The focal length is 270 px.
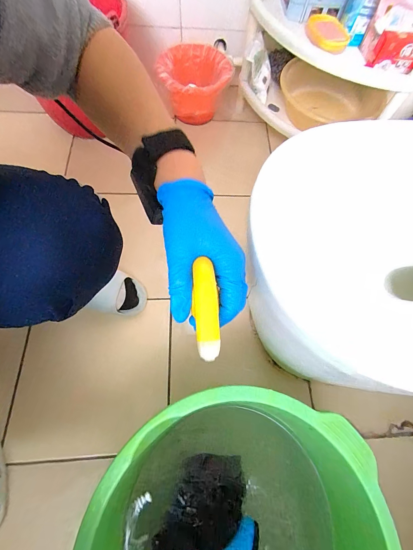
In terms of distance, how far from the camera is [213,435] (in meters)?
0.478

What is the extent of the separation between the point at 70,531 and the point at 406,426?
2.155 feet

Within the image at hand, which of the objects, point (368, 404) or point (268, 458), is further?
point (368, 404)

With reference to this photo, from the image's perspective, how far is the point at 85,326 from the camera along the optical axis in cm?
62.9

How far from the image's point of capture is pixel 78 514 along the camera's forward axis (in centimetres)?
49.9

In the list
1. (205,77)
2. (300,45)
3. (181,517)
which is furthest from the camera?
(205,77)

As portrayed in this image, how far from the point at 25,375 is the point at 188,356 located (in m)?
0.340

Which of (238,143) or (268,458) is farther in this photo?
(238,143)

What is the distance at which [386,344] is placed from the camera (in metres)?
0.461

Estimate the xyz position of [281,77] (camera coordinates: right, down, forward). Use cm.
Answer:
(20.2, -53.1, 67.3)

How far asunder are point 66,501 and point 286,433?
0.405 m

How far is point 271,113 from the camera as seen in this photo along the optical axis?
0.737 m

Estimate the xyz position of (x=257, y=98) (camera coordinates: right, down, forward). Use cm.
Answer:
(15.2, -51.7, 73.9)

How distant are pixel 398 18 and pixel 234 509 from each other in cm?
91.0

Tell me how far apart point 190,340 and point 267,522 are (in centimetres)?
32.3

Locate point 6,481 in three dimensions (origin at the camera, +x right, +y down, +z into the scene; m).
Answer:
(-0.345, 0.356, 0.503)

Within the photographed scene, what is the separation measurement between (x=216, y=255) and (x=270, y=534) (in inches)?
17.61

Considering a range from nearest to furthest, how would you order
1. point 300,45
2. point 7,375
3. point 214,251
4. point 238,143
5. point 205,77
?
point 214,251 → point 300,45 → point 7,375 → point 205,77 → point 238,143

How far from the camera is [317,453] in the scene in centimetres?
43.3

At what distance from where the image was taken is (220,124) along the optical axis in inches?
33.34

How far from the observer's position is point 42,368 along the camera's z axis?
601mm

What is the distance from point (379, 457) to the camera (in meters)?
0.541

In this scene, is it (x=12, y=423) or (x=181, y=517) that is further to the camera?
(x=12, y=423)
